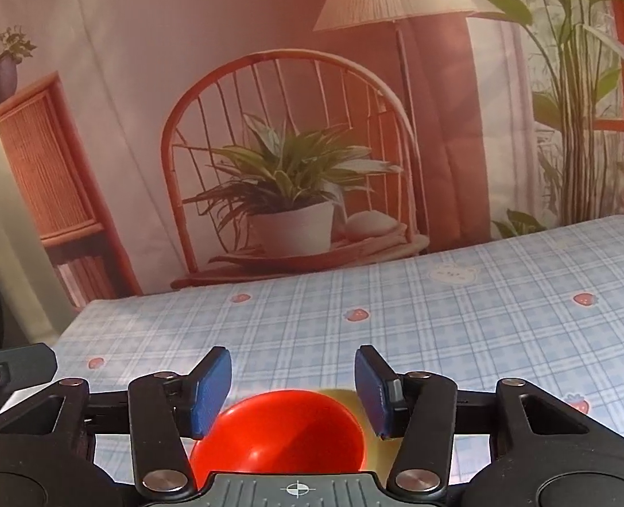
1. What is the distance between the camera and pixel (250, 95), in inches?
approximately 24.2 inches
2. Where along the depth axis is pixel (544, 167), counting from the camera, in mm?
approximately 639 millimeters
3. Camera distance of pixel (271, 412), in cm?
approximately 30.8 centimeters
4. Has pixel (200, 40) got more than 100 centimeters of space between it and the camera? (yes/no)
no
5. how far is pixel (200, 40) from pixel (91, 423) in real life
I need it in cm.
approximately 62.4 centimeters
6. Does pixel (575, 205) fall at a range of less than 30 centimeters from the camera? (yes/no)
no
